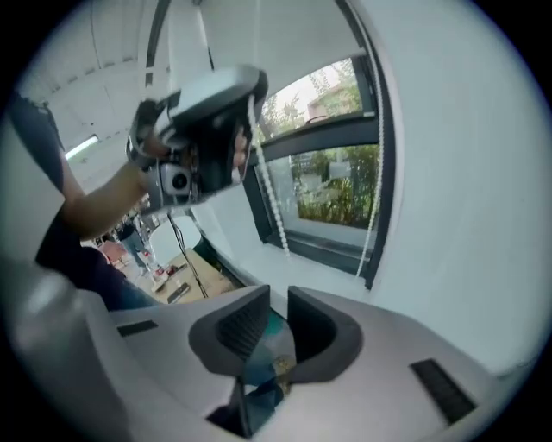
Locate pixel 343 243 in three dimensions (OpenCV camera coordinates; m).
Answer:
(0.403, 0.131, 0.739)

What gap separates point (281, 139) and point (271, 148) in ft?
0.261

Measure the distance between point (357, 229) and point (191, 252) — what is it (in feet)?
3.944

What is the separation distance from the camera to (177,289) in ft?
1.914

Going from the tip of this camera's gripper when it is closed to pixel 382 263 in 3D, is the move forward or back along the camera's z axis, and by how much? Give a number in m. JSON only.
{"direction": "forward", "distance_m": 0.290}

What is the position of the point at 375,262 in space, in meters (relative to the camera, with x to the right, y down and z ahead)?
(0.383, 0.155, 0.427)

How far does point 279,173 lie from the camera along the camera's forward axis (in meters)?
0.847

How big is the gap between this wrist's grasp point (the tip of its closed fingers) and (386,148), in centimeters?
41.0

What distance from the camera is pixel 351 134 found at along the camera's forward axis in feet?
1.088

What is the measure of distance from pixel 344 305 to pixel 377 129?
458 mm

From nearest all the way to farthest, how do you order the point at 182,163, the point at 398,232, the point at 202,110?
the point at 202,110, the point at 182,163, the point at 398,232

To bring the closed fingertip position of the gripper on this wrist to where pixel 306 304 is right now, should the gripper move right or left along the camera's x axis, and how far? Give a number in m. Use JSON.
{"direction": "right", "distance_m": 0.027}

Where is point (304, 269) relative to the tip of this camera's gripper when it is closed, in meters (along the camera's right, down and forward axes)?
(0.161, 0.215, 0.594)

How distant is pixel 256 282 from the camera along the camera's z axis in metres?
0.775

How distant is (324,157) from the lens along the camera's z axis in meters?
0.601

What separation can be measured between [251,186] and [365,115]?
727 millimetres

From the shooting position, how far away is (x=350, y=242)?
0.724 metres

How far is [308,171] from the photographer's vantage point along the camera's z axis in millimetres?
703

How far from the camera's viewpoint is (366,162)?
484mm

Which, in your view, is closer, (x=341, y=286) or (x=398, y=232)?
(x=398, y=232)

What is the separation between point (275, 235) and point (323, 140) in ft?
2.480

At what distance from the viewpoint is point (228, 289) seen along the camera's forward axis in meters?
0.550

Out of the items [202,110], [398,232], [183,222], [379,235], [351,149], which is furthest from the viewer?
[183,222]

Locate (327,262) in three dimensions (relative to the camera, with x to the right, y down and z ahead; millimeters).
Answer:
(272, 222, 670)

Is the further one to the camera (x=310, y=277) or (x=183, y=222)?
(x=183, y=222)

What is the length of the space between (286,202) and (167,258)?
1.573 meters
